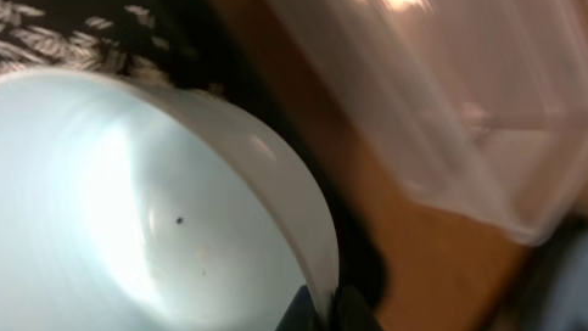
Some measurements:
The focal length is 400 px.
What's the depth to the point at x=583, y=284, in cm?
about 41.4 cm

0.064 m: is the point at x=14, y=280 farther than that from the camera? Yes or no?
yes

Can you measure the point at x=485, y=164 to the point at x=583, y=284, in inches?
about 9.4 in

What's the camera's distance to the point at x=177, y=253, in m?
about 0.129 m

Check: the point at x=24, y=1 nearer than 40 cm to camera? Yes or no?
yes

